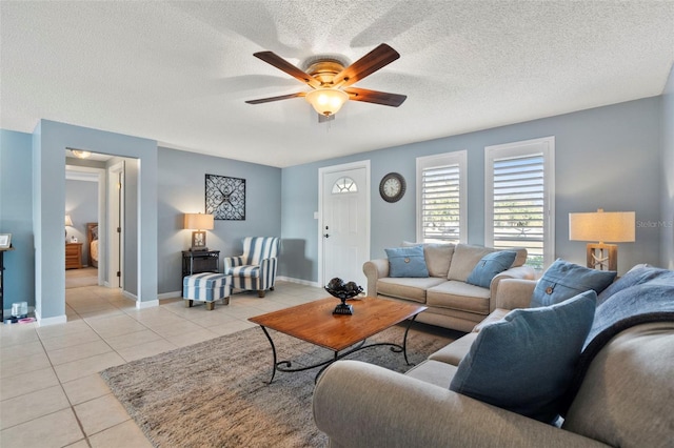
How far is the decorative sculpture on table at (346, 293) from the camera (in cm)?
232.6
